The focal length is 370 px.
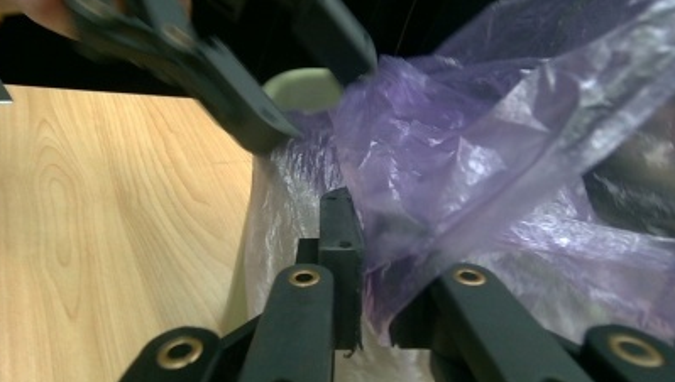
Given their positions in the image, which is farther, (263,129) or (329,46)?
(329,46)

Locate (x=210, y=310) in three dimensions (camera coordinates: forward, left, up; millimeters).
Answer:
(302, 105, -98)

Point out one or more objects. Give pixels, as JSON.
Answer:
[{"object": "bag", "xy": [449, 146]}]

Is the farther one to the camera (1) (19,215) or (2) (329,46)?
(1) (19,215)

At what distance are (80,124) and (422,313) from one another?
46.2 cm

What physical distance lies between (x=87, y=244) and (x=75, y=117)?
0.629 feet

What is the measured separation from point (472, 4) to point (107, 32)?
1.55m

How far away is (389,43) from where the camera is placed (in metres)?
1.50

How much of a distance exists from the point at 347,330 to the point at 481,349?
30 millimetres

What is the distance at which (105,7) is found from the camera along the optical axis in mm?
107

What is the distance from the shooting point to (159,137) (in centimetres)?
44.4

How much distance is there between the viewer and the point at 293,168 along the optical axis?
0.14 m

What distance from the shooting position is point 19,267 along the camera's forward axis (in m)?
0.27

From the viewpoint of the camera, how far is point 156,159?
1.354 ft

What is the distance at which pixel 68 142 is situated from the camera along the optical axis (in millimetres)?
379

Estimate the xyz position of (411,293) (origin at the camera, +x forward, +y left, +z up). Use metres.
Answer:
(0.075, -0.015, -0.021)

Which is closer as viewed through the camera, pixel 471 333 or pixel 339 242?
pixel 471 333

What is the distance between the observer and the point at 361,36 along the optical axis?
15.9 centimetres
